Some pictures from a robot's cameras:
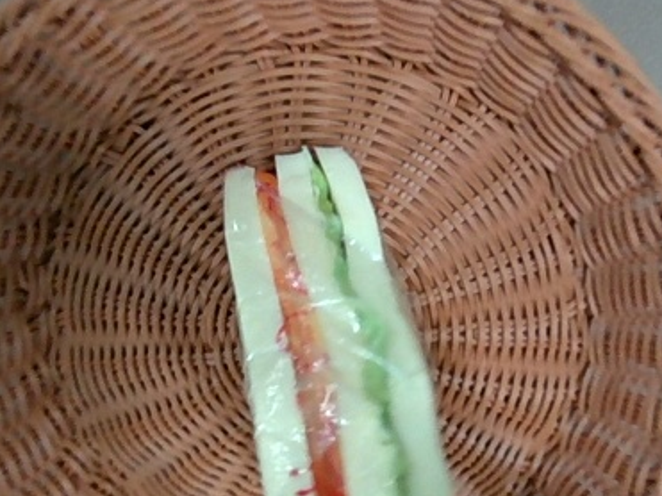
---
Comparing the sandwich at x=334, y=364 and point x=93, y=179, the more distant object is point x=93, y=179.
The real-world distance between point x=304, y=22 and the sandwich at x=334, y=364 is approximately five inches.
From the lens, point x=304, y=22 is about ten inches away.
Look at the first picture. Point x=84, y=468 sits twelve inches from the camera.
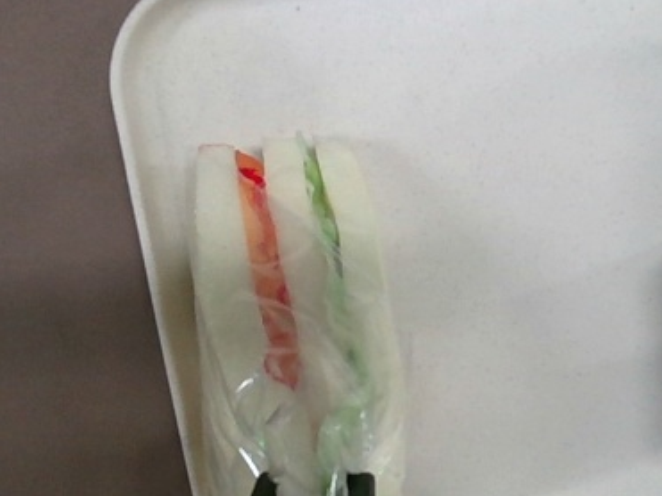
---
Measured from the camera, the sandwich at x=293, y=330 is seven inches away.
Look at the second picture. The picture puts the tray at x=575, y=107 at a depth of nine inches.
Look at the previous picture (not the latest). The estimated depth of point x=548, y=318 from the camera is ten inches.
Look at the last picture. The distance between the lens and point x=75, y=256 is nine inches.
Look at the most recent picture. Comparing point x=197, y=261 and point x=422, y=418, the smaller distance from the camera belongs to point x=197, y=261.
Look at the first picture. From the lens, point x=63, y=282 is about eleven inches away.
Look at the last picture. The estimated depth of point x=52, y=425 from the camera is ten inches.
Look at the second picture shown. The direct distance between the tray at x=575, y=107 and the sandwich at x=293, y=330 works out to five inches.
